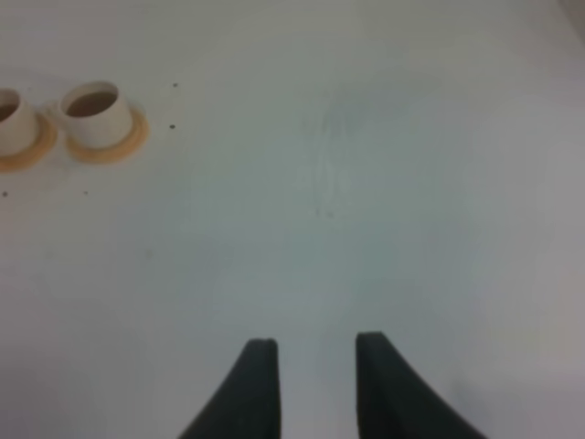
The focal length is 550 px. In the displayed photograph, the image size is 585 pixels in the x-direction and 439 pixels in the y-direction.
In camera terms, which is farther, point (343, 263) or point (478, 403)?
point (343, 263)

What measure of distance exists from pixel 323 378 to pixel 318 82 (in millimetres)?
284

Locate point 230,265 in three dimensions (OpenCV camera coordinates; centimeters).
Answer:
(-4.3, 3.0, 39.1)

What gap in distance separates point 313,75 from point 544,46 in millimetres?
217

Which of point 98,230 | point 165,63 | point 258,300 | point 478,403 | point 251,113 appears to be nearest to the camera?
point 478,403

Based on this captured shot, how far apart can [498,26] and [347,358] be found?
1.251 feet

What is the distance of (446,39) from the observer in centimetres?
53.6

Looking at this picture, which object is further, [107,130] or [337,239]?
[107,130]

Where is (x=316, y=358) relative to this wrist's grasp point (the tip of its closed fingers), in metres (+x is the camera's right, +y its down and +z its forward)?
(0.012, 0.054, 0.224)

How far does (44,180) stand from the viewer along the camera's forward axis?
456 millimetres

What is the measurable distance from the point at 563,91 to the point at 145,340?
399mm

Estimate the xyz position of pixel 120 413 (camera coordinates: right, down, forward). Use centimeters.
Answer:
(-3.6, 4.0, 11.6)

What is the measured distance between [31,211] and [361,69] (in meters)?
0.313

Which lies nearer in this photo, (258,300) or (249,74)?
(258,300)

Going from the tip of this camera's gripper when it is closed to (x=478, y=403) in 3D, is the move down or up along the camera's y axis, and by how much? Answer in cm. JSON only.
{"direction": "down", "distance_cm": 7.4}

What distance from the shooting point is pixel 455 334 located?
0.348 m

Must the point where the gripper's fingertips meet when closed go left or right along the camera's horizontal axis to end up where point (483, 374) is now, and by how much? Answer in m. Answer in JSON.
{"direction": "right", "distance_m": 0.110}

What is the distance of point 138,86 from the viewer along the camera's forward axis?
20.65 inches

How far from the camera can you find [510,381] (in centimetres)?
32.6

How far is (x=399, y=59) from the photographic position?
0.523 meters

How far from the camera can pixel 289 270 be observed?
0.386 metres

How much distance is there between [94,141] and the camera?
45.8 centimetres

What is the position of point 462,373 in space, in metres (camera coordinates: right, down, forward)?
(0.103, 0.090, 0.333)

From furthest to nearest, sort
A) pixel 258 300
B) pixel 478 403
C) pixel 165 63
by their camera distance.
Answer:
1. pixel 165 63
2. pixel 258 300
3. pixel 478 403

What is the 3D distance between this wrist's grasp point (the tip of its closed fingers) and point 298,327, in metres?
0.241

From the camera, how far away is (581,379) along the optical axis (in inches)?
3.65

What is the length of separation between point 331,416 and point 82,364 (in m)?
0.242
